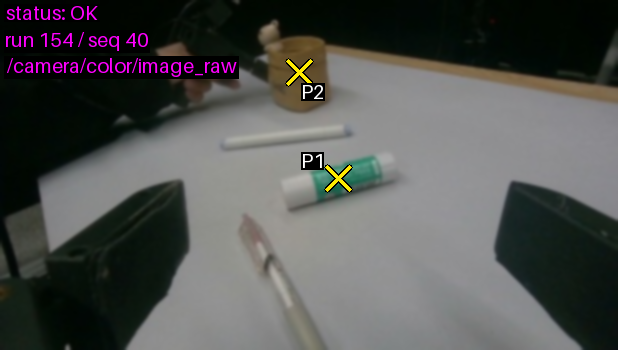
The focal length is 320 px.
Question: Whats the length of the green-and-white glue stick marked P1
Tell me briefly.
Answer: That's around 9.5 cm.

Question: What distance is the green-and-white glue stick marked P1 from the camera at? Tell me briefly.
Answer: I'd estimate 25.3 cm.

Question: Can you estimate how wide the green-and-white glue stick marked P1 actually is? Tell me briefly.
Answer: I'd estimate 2.2 cm.

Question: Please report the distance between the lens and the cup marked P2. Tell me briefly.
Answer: The depth is 38.4 cm.

